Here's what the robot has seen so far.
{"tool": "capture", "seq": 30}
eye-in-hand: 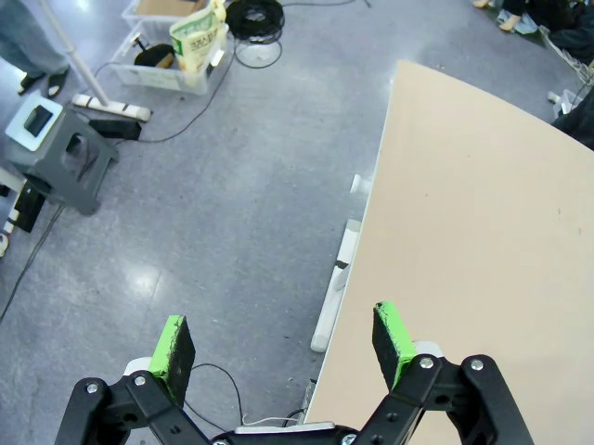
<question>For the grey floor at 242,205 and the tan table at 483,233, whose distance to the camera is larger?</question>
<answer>The grey floor, it's more distant.</answer>
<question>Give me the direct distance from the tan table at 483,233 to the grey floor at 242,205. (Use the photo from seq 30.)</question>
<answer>Looks like 112.7 centimeters.</answer>
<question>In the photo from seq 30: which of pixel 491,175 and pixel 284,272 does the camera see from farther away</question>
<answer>Pixel 284,272 sits farther back.</answer>
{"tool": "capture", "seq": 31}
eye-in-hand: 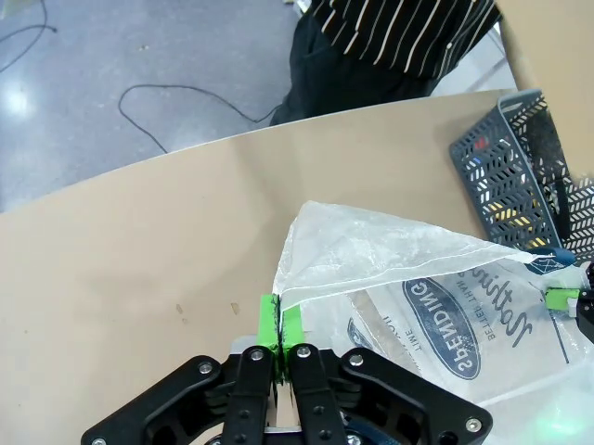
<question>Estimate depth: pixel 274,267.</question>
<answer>Maybe 36.4 centimeters.</answer>
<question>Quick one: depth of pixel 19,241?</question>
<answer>Roughly 28.6 centimeters.</answer>
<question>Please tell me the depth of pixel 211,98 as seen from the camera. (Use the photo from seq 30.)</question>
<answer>155.8 centimeters from the camera.</answer>
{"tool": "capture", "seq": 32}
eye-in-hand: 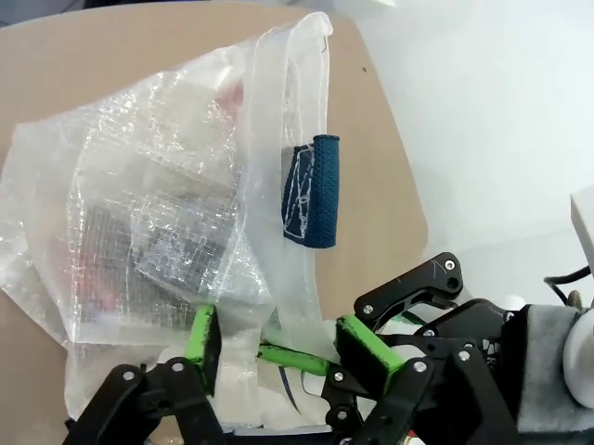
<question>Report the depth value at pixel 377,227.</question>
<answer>It's roughly 60.7 centimeters from the lens.</answer>
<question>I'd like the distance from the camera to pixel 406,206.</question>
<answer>The depth is 73.5 centimeters.</answer>
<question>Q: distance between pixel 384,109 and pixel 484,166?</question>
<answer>They're about 62.7 centimeters apart.</answer>
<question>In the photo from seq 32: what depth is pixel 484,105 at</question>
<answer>99.4 centimeters from the camera.</answer>
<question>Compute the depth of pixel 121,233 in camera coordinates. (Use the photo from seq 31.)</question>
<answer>Pixel 121,233 sits about 32.5 centimeters away.</answer>
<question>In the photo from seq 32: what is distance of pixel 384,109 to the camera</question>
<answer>Somewhere near 69.4 centimeters.</answer>
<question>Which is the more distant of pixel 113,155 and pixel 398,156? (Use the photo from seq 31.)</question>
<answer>Pixel 113,155, by depth.</answer>
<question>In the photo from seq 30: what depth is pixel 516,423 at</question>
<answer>It's 6.7 centimeters away.</answer>
